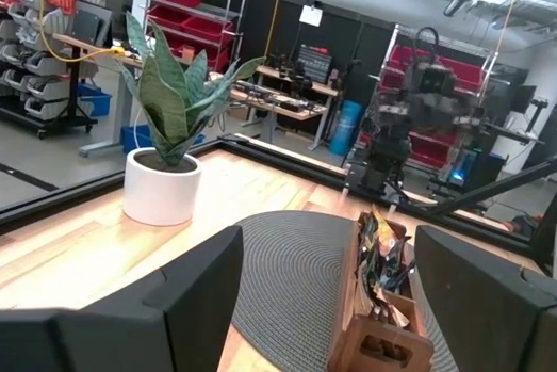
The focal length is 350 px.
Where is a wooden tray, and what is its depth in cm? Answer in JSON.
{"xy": [355, 327], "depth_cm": 28.1}
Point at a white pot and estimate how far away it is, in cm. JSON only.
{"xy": [161, 192], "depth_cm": 43.0}
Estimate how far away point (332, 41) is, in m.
4.252
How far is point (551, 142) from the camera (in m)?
4.115
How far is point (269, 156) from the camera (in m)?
0.809
